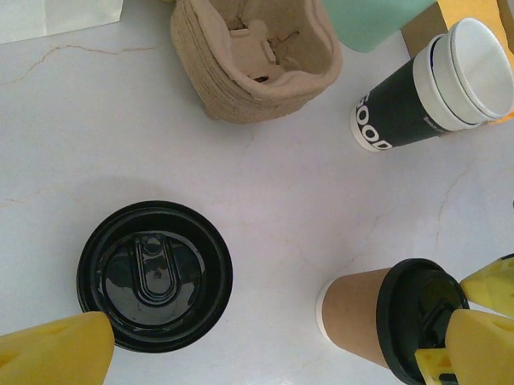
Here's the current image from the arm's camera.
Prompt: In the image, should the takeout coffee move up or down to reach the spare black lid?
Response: Down

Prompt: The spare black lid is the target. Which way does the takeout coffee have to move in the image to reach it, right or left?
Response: Left

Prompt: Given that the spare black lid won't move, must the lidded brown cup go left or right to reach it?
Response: Left

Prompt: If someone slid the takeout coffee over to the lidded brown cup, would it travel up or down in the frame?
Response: Down

